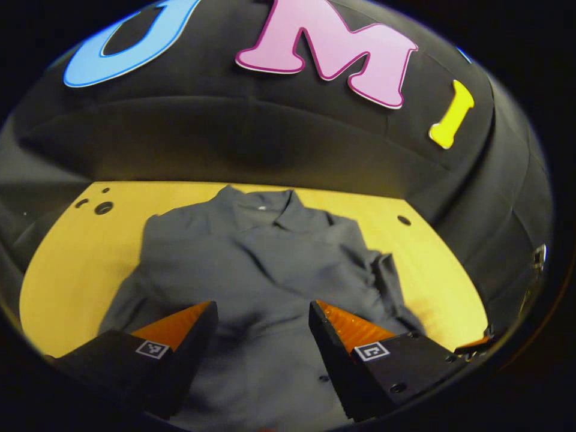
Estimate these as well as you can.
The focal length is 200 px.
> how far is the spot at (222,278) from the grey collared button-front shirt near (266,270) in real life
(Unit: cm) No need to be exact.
about 7 cm
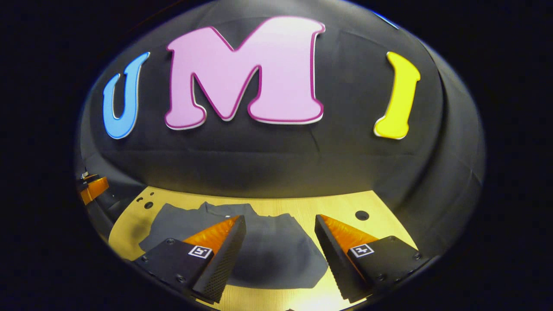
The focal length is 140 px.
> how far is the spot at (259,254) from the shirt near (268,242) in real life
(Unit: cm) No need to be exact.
about 5 cm
